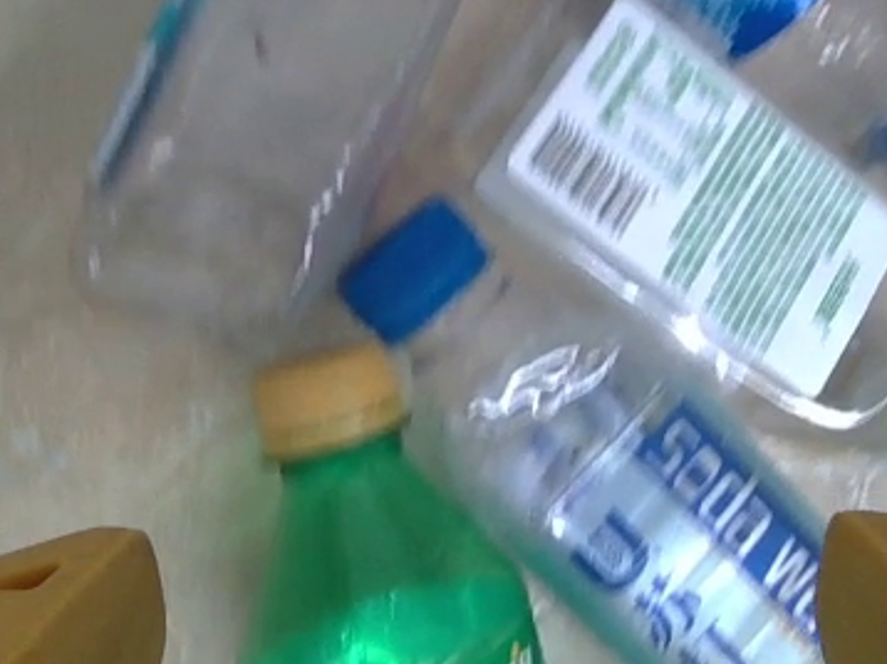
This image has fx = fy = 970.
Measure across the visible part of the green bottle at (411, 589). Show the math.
Real size ≈ 5.4 cm
Endpoints: (250, 628), (515, 565)
Apparent size = √((515 - 250)² + (628 - 565)²) = 272 px
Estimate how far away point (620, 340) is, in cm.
20.6
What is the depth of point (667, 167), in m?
0.220
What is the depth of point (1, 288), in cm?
21.5
